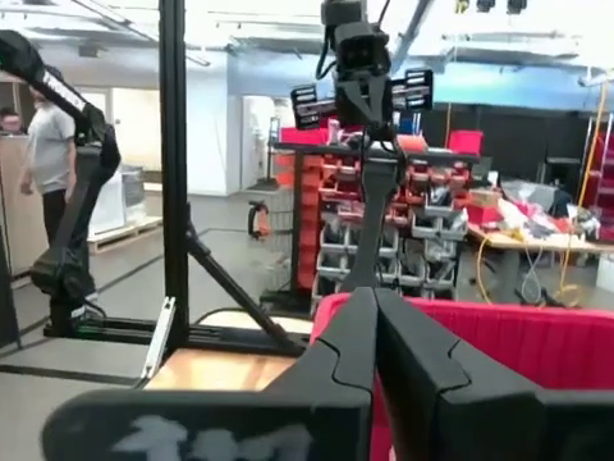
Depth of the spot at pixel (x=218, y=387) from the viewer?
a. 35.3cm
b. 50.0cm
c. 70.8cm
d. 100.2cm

c

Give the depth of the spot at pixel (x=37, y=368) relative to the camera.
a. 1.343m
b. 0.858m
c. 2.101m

c

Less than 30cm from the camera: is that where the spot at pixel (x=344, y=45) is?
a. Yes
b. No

b

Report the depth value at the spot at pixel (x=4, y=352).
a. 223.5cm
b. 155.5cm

a

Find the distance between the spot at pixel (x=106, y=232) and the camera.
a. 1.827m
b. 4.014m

b

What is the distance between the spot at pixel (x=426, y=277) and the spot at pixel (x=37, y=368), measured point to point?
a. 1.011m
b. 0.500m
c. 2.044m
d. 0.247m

c

